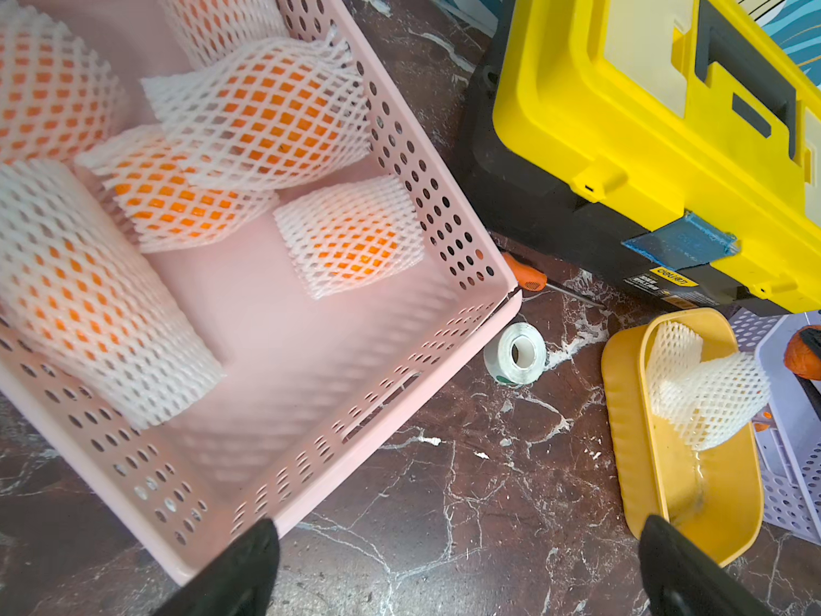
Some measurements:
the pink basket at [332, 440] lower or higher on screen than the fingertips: higher
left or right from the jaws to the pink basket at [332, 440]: left
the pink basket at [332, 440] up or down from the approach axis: down
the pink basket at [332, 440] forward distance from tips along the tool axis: 4.9 in
